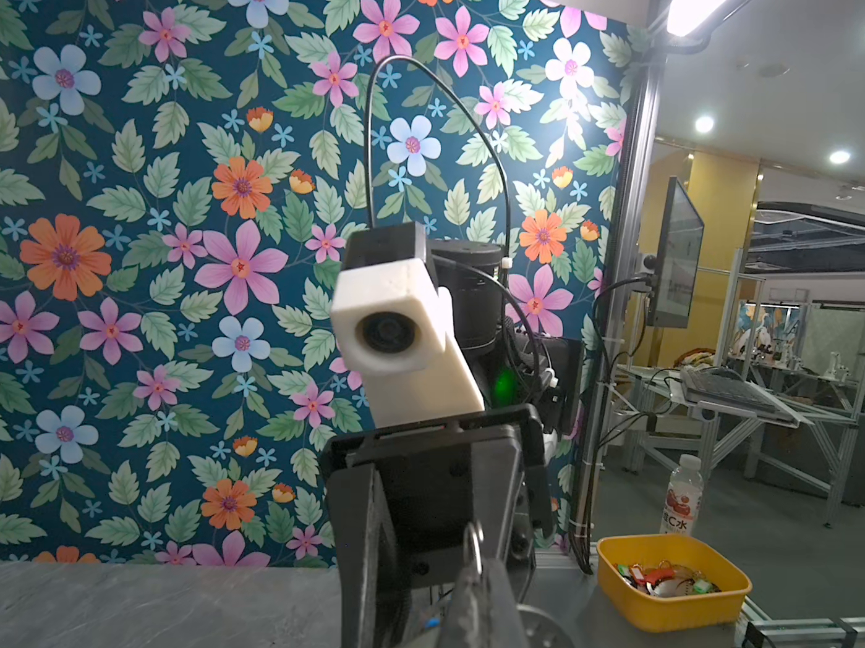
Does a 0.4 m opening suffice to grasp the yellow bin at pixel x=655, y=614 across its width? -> Yes.
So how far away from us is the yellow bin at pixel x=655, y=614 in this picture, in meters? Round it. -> Estimated at 0.64 m.
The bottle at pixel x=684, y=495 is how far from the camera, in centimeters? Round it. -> About 87 cm from the camera.
